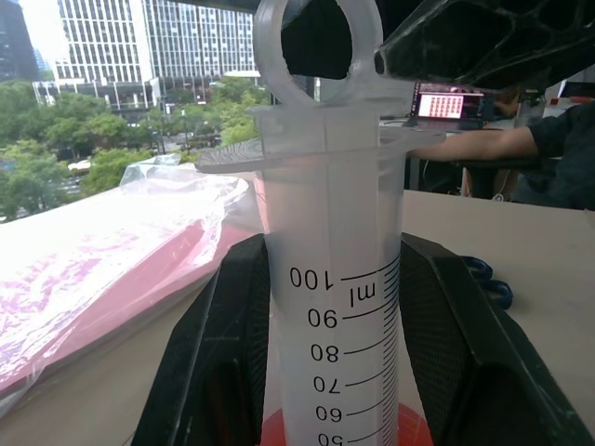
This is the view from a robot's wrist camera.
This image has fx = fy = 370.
The camera is separated from the point at [187, 202] by 0.447 meters.
The distance from the camera to the point at [65, 321] is 0.254 meters.
From the camera's viewpoint, the farther of the point at [88, 404] and the point at [552, 191] is the point at [552, 191].
The point at [266, 200] lies at roughly 0.086 meters from the camera.
